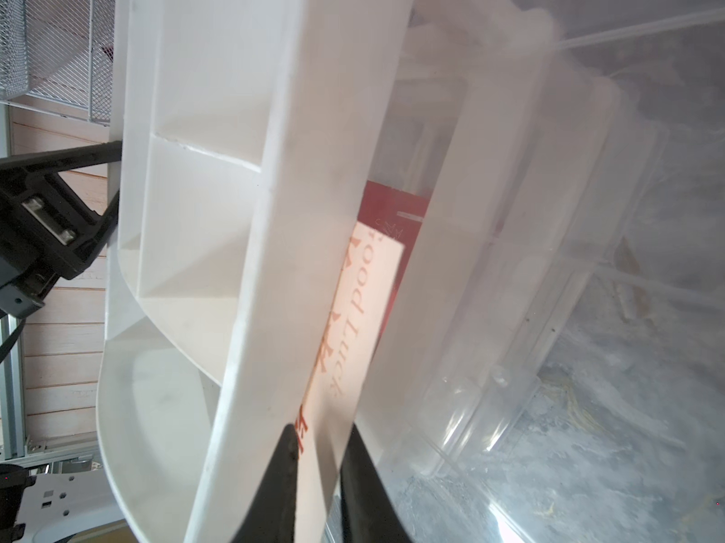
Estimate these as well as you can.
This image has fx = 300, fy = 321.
From this vantage point, how far off is point (x=635, y=264) (cm)?
20.4 centimetres
Tell me the distance between the camera and point (x=142, y=522). (Unit: cm)
12.8 centimetres
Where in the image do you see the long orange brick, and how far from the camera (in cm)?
long orange brick not visible
Where in the image can you see a pale beige postcard?
(x=358, y=310)
